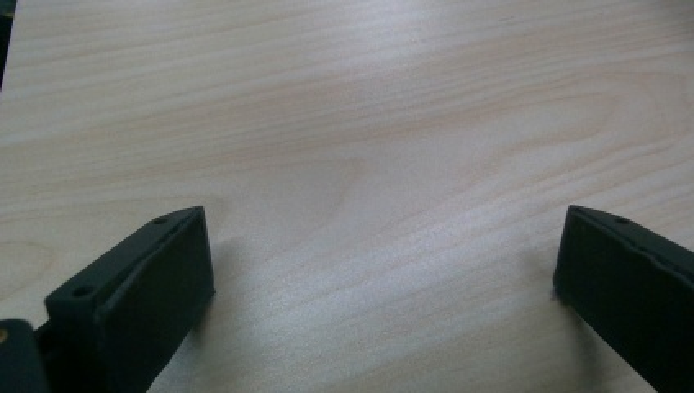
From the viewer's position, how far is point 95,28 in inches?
5.48

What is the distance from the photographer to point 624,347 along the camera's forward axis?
0.221ft

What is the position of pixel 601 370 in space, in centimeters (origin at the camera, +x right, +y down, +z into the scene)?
(6.2, 4.3, 8.5)

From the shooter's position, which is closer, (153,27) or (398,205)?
(398,205)

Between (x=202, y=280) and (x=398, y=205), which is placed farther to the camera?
(x=398, y=205)

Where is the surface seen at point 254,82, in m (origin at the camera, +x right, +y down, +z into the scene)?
(-0.033, -0.041, 0.127)

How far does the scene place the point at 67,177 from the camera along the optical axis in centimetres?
10.8

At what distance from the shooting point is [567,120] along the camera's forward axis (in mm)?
120

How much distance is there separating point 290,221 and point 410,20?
9.8cm

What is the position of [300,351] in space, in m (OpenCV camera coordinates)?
(-0.011, 0.038, 0.087)

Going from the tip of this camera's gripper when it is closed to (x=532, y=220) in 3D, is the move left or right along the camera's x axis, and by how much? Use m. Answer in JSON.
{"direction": "right", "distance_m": 0.044}

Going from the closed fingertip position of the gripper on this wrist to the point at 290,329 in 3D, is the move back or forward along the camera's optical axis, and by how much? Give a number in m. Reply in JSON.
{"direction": "back", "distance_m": 0.023}

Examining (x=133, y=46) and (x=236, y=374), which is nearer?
(x=236, y=374)

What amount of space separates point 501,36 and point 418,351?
0.122 m

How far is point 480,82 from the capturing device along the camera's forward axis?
0.419ft

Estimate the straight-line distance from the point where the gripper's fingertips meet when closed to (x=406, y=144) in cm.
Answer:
2.5

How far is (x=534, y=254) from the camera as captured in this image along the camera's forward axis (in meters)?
0.098

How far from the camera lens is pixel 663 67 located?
13.2cm

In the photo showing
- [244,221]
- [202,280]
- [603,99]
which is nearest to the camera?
[202,280]

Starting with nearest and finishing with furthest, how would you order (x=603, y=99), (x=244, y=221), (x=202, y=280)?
(x=202, y=280) < (x=244, y=221) < (x=603, y=99)

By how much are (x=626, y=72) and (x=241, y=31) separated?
0.147 m

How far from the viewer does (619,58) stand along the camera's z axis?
0.135 metres

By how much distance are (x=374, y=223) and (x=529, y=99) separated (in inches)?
2.92

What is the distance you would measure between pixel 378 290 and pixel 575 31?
0.434 feet

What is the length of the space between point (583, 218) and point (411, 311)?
1.77 inches

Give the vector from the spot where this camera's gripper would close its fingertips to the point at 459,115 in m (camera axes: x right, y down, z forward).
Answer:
(0.028, -0.034, 0.008)

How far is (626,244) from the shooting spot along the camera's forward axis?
2.58 inches
